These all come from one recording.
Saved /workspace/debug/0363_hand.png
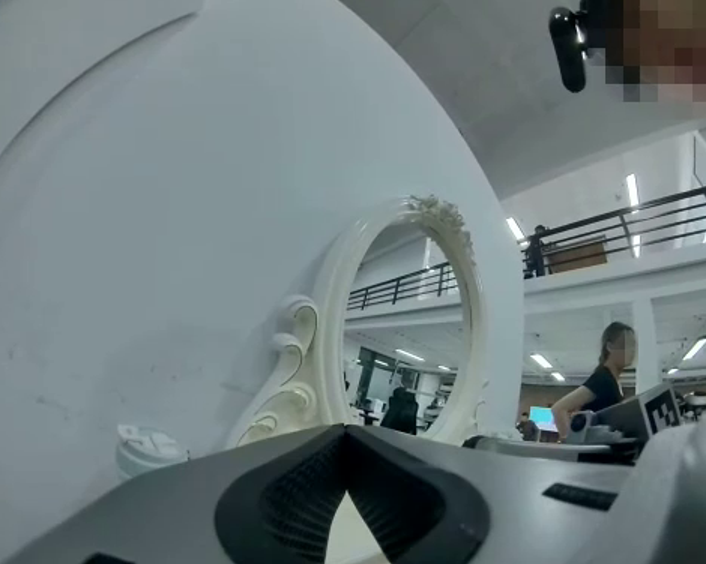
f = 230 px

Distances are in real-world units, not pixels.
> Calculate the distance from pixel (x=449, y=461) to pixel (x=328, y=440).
2.1 inches
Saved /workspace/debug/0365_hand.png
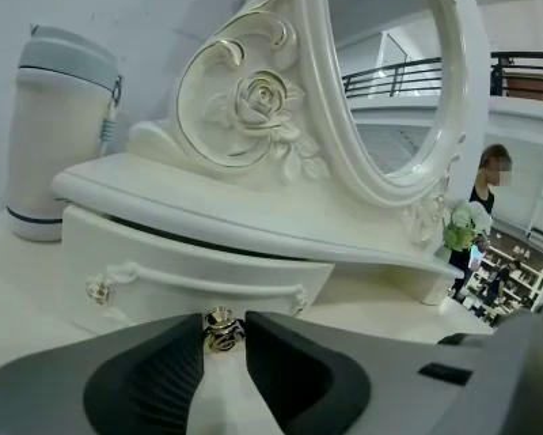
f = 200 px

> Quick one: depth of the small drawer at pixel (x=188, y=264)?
3.8 inches
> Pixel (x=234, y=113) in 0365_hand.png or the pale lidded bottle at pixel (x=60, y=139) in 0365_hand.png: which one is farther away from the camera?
Pixel (x=234, y=113) in 0365_hand.png
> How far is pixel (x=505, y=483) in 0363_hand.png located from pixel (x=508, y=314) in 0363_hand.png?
45.1 inches
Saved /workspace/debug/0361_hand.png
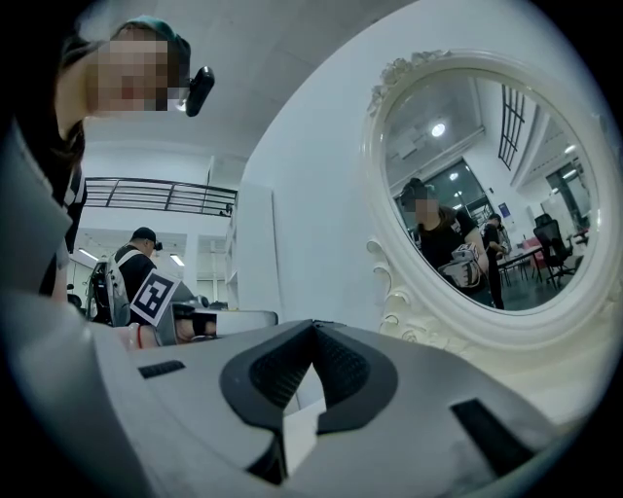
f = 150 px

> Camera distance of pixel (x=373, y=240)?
12.6 inches
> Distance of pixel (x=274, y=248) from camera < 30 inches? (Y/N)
N
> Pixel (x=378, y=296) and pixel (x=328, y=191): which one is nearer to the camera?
Pixel (x=378, y=296)
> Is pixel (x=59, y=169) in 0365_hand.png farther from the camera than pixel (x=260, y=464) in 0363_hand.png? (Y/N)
Y
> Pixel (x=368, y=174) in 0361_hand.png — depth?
13.6 inches
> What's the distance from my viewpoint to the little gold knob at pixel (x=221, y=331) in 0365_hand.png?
4.0 inches
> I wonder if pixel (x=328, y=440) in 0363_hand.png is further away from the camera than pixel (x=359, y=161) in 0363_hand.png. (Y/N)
N
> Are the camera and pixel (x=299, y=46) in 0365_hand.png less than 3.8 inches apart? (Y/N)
N
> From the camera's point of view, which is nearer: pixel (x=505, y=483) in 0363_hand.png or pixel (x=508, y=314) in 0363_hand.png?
Pixel (x=505, y=483) in 0363_hand.png
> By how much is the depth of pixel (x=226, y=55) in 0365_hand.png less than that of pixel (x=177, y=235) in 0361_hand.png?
88.6 inches
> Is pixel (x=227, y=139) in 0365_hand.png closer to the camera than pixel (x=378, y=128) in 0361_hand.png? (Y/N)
Y
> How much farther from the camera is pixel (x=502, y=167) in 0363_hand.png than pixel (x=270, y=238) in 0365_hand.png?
158.4 inches
